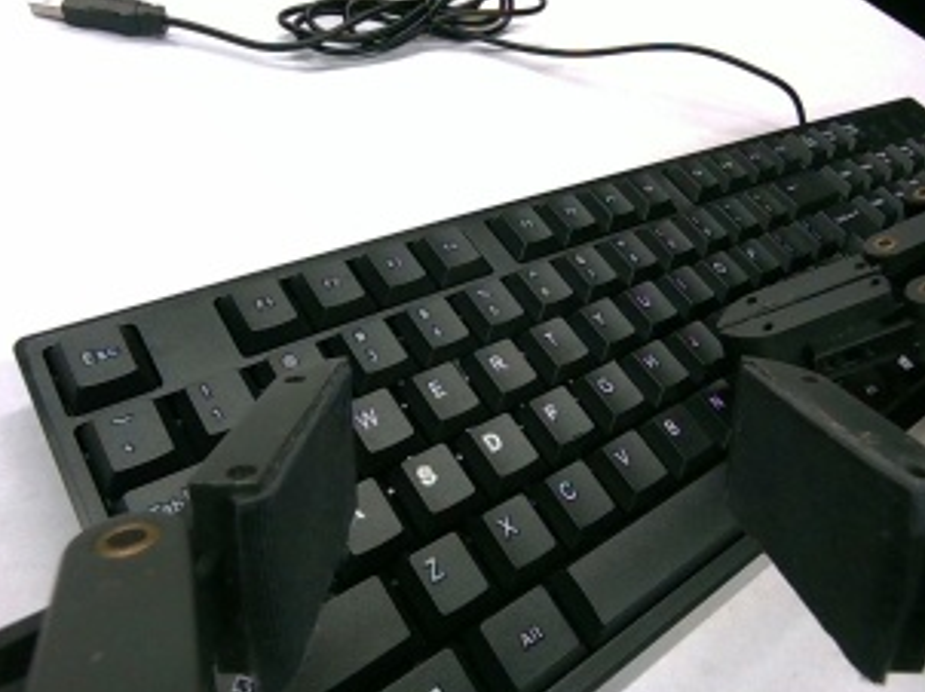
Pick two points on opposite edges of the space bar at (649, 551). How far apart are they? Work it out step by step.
Actual span ~ 1.6 cm
Edges: (631, 524), (673, 584)
Span in pixels = sqrt((673 - 631)**2 + (584 - 524)**2) = 73 px
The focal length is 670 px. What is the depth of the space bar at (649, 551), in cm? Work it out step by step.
Depth = focal length * actual span / span in pixels = 670 * 1.6 / 73 = 14.7 cm
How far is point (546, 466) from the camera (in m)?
0.160
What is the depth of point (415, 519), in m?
0.143
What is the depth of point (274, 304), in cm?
16.1
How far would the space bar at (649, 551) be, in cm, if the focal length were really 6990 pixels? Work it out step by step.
Depth = focal length * actual span / span in pixels = 6990 * 1.6 / 73 = 153.2 cm
